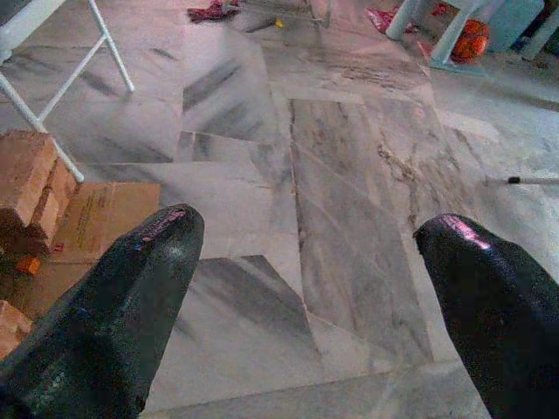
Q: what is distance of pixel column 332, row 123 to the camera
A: Close to 1260 mm.
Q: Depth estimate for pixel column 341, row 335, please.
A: 819 mm from the camera.
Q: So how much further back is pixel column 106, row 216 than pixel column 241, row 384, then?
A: Approximately 150 mm.
